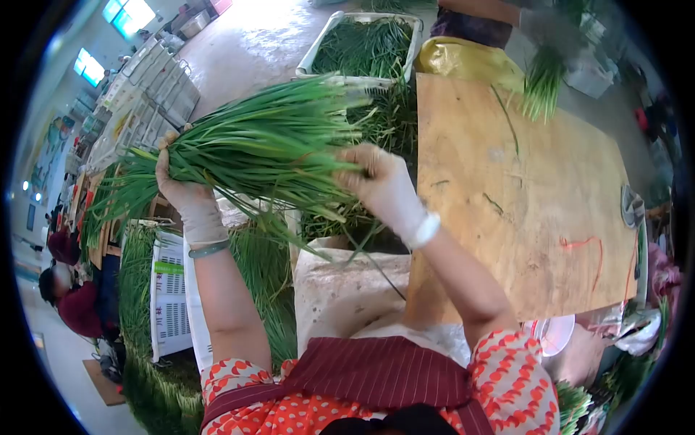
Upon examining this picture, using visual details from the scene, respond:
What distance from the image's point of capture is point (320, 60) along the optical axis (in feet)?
2.688

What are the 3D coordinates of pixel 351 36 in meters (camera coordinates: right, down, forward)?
(0.009, -0.897, 0.838)

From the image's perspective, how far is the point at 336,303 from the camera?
1.321ft

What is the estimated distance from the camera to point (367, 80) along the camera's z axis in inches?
27.61

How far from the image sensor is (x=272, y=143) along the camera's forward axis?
209mm

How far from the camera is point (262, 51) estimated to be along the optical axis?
4.853 feet

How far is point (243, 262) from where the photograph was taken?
0.732 metres

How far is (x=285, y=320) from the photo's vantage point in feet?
2.168

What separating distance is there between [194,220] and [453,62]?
33.95 inches

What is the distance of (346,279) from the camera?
1.406 ft

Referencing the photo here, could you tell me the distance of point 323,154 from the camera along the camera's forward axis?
8.99 inches

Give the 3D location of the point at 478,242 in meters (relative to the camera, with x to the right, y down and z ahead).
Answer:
(0.239, 0.048, 0.364)

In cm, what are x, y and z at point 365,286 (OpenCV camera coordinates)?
(2.9, 13.2, 40.5)

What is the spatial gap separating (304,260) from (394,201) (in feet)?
1.029

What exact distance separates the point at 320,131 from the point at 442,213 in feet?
0.856
